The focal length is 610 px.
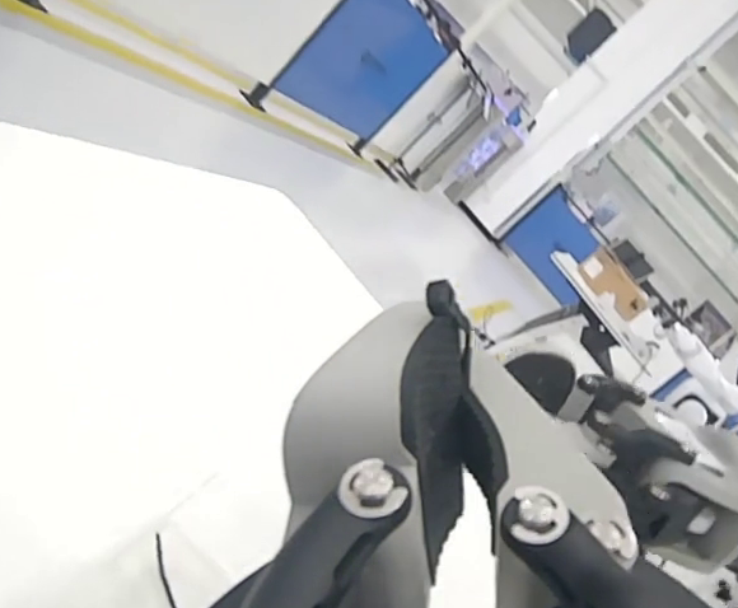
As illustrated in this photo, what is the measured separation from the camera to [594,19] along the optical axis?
16.028 feet

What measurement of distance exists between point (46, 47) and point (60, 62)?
72mm

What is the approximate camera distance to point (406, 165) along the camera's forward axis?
537.3 cm

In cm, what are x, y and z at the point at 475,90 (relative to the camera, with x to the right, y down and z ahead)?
(87.0, -174.3, 502.6)

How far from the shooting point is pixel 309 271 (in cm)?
72.6

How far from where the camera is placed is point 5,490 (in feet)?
0.912

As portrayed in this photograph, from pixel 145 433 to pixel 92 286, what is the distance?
116 millimetres

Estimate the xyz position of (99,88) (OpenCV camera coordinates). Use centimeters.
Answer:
(-100.4, -80.5, 246.8)

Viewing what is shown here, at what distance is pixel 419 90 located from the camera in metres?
4.532

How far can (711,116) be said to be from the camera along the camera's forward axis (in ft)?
17.303

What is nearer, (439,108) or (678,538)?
(678,538)

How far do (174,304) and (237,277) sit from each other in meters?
0.108

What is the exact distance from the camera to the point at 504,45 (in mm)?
5432

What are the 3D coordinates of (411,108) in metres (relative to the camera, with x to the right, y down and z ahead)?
(0.329, -1.475, 4.708)

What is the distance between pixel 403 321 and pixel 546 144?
17.307 ft

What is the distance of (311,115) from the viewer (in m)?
4.081

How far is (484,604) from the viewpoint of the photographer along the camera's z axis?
0.479 meters

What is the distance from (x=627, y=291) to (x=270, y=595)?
8.822ft

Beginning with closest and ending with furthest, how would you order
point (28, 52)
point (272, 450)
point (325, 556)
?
point (325, 556), point (272, 450), point (28, 52)

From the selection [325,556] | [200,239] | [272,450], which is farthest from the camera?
[200,239]

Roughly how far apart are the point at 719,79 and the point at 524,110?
1.689 m

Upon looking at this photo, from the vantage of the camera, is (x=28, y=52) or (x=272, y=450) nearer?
(x=272, y=450)

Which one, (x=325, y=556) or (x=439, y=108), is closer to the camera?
(x=325, y=556)
